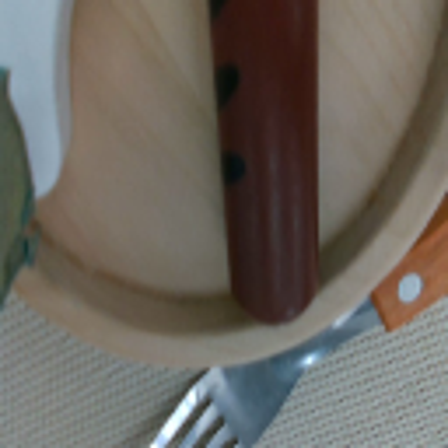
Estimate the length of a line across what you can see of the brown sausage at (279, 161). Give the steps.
True size ≈ 1.8 cm
Edge pixels: (222, 161), (316, 161)
Size in the image = 316 - 222 = 94 px
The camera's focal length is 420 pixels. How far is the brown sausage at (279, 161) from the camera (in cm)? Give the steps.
Depth = focal length · true size / size in the image = 420 · 1.8 / 94 = 8.0 cm
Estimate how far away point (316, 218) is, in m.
0.087
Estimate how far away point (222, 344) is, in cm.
9.6
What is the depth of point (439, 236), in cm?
9.5
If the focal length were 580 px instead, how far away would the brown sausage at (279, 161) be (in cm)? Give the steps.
Depth = focal length · true size / size in the image = 580 · 1.8 / 94 = 11.1 cm
